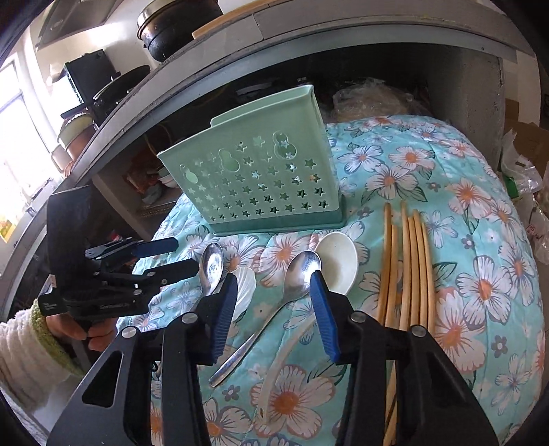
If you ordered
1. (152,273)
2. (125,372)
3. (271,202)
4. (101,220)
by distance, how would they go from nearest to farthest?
(125,372) → (152,273) → (271,202) → (101,220)

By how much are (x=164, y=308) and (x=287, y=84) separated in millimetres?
833

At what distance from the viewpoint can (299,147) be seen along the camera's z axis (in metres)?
0.17

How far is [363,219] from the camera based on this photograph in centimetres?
20.5

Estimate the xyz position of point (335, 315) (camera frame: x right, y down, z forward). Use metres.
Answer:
(0.026, 0.037, 0.079)

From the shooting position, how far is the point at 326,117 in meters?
0.54

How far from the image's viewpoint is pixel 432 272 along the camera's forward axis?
140mm

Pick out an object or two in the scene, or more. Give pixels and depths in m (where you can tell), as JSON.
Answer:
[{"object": "black pot", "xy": [178, 24]}, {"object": "small steel spoon", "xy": [302, 270], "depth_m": 0.200}, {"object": "concrete counter", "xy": [308, 37]}]

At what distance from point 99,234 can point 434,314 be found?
173.8 cm

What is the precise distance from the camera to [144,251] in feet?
0.72

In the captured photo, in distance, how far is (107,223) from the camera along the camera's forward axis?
124.3cm

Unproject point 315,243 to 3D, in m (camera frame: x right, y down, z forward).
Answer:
(0.044, 0.017, 0.215)

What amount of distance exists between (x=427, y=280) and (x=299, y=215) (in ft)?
0.49

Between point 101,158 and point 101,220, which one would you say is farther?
point 101,220

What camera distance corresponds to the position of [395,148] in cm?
26.5

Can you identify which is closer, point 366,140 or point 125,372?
point 125,372

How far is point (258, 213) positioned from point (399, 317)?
0.19m

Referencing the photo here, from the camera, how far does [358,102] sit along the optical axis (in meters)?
0.42
